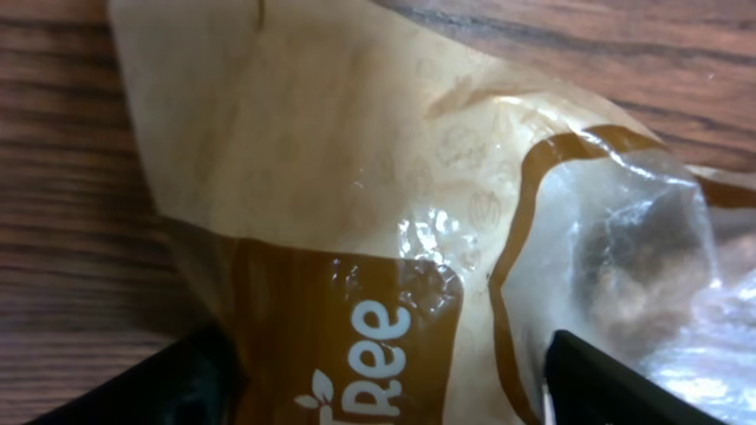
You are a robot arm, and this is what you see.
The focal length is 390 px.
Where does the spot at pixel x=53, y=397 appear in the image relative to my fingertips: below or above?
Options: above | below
below
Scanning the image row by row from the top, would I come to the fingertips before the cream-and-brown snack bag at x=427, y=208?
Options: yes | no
no
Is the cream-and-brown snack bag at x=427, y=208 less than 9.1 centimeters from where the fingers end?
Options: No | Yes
Yes
